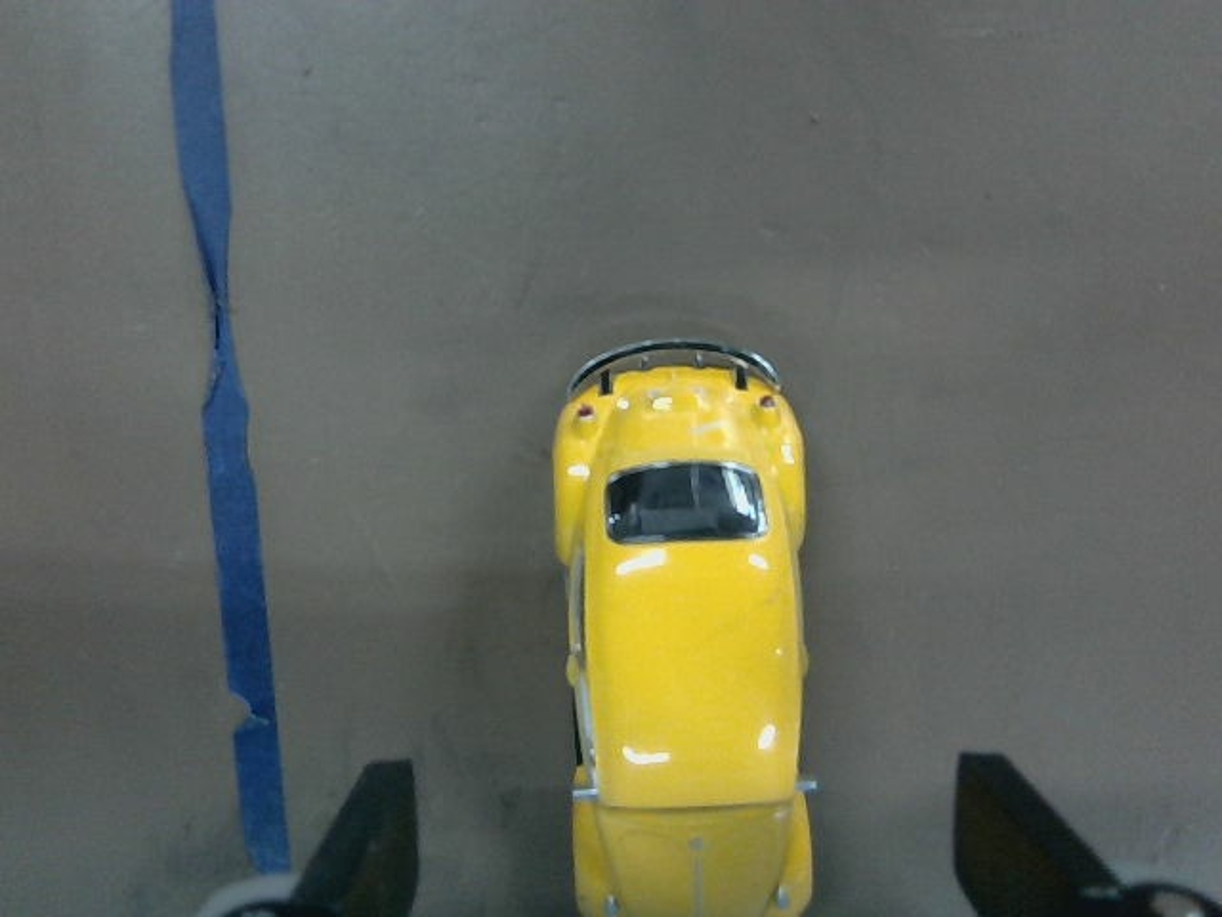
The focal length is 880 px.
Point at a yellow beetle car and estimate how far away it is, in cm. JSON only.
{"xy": [680, 476], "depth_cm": 15.3}
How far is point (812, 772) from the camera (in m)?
0.192
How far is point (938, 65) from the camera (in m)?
0.173
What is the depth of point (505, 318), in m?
0.181
